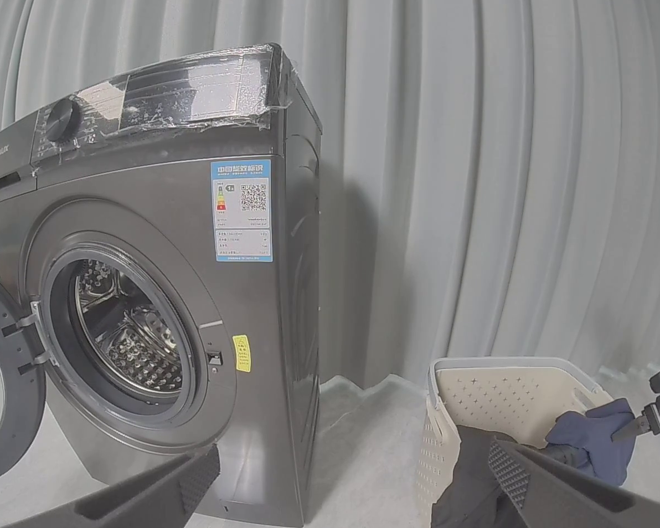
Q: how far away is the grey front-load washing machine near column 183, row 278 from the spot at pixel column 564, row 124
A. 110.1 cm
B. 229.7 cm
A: A.
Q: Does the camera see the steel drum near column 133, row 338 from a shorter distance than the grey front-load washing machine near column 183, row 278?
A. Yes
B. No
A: B.
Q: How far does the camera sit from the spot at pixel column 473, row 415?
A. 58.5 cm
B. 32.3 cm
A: A.
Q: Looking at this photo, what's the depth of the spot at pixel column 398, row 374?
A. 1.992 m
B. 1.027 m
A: B.
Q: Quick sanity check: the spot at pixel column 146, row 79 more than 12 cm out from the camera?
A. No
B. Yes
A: B.
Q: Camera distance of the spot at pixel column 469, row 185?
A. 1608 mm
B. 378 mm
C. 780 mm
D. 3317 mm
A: C.
